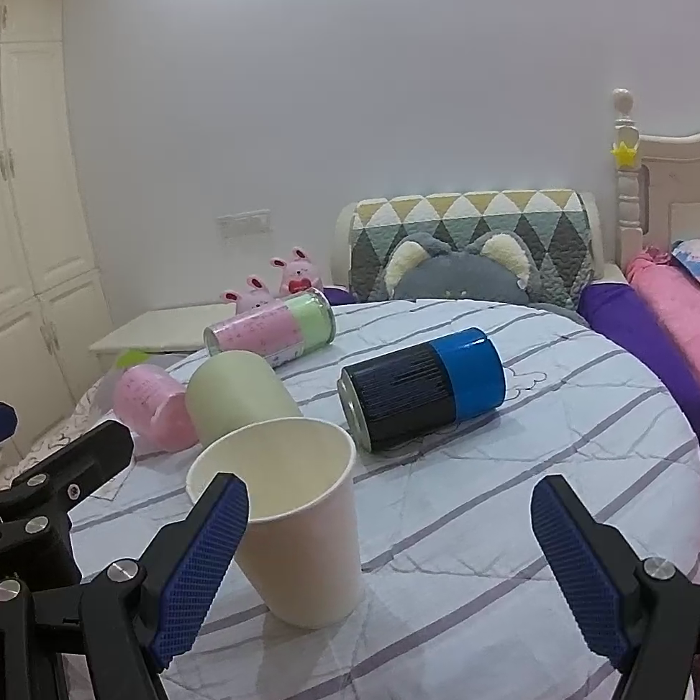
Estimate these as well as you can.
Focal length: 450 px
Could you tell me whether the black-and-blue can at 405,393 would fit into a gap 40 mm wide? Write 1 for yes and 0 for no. 0
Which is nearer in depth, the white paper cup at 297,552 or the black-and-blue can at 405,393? Between the black-and-blue can at 405,393 and the white paper cup at 297,552, the nearer to the camera turns out to be the white paper cup.
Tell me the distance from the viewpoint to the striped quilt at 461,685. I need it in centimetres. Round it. Relative to the camera, the striped quilt at 461,685 sits at a depth of 15 cm.
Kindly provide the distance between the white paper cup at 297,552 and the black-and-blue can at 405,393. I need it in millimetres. Measured in 3D, the distance from the white paper cup at 297,552 to the black-and-blue can at 405,393 is 158 mm.
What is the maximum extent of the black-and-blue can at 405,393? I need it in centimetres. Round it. The actual length of the black-and-blue can at 405,393 is close to 12 cm.
